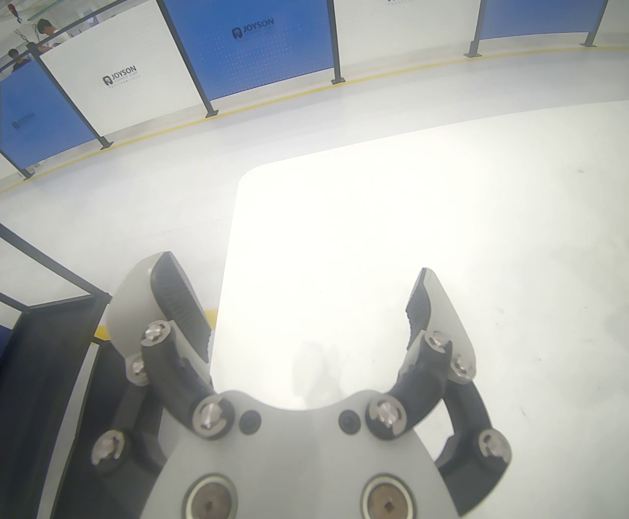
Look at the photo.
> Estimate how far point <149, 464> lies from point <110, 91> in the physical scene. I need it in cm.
~375.4 cm
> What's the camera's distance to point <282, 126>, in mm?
~2208 mm
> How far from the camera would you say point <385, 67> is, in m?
~2.515 m
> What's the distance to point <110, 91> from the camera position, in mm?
~2447 mm
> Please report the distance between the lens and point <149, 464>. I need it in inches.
~2.4 in
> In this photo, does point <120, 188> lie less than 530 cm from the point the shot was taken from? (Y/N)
Y
